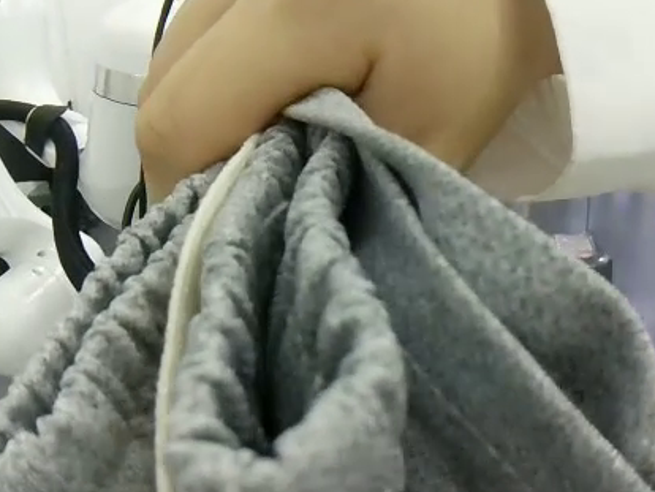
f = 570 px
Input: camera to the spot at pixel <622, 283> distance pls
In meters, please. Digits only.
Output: 2.50
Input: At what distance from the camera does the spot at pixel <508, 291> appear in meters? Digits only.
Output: 0.08
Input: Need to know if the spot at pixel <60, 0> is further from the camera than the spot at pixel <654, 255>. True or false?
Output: True.
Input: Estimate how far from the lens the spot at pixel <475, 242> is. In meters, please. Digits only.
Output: 0.08
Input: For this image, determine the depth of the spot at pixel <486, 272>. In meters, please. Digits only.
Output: 0.08
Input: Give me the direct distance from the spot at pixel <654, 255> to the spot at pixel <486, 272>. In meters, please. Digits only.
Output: 3.12
